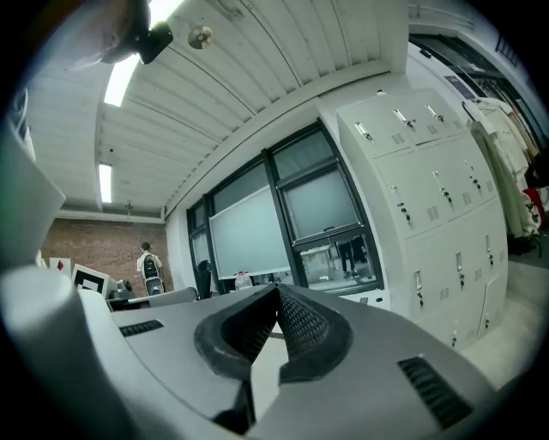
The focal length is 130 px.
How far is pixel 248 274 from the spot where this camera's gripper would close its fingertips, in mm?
1876

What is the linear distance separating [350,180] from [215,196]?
2552mm

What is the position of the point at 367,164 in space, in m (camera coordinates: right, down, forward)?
(0.507, -0.315, 0.605)

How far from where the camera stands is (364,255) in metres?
1.27

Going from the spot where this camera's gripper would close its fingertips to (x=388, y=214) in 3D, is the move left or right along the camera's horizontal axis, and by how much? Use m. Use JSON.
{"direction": "right", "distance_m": 0.577}

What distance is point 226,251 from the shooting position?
223.2 centimetres

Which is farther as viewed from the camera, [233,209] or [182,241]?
[182,241]

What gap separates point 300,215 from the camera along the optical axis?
1.61 meters

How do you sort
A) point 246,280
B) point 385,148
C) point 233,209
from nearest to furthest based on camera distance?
point 385,148
point 246,280
point 233,209

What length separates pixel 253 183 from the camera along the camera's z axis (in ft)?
6.95

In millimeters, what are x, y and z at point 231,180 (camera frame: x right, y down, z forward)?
(-880, -766, 2350)

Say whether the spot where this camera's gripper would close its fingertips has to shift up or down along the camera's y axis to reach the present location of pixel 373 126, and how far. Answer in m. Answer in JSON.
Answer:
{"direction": "up", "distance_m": 0.603}

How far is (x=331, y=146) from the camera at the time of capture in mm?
1380

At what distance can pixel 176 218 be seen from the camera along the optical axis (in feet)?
9.28

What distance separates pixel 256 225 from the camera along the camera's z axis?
6.263ft

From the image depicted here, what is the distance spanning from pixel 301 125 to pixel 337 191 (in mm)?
1070

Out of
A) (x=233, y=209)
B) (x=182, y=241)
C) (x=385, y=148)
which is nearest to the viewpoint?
(x=385, y=148)

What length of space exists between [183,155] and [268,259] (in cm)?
223.8

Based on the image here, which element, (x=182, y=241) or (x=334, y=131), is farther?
(x=182, y=241)

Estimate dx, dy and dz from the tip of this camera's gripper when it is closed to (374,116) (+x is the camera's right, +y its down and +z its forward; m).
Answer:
(0.599, -0.687, 0.438)

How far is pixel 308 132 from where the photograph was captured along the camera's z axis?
1631 mm

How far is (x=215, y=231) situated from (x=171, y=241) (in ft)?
5.74

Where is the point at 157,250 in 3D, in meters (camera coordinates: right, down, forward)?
(-3.432, 0.853, 2.885)

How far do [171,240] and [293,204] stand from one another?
3.41m

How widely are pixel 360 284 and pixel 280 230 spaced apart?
1.14 m

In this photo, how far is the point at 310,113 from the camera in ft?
4.50

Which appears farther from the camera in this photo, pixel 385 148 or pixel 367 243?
pixel 367 243
